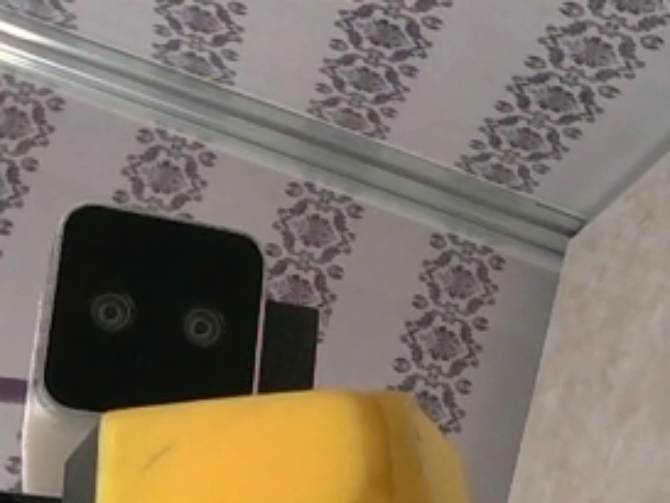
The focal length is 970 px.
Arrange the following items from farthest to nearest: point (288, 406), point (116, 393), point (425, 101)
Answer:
point (425, 101)
point (116, 393)
point (288, 406)

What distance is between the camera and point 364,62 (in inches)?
29.71

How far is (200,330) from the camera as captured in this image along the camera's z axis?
0.193 metres

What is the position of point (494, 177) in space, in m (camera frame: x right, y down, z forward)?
(0.134, -0.060, 0.838)

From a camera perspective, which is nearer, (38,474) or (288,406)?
(288,406)

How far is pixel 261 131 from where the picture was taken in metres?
0.843

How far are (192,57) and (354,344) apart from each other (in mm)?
269

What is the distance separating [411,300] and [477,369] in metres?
0.081

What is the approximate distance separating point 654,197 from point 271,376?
523mm

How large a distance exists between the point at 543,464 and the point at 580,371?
0.070 metres

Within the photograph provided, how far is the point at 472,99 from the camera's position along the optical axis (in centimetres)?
75.7

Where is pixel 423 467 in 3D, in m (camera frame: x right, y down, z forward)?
(0.009, 0.022, 0.097)

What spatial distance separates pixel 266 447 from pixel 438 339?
0.733m

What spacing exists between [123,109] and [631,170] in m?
0.419

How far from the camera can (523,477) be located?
2.304ft

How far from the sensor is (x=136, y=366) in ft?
0.607

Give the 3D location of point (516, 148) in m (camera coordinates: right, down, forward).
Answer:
(0.144, -0.080, 0.794)

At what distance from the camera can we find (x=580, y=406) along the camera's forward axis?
2.124 feet

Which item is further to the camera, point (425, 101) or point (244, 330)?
point (425, 101)

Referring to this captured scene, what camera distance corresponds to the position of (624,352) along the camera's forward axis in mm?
613

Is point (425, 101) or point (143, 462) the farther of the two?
point (425, 101)

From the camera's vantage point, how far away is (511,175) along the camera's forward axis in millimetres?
832

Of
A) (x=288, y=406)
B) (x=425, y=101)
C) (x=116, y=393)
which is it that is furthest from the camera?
(x=425, y=101)
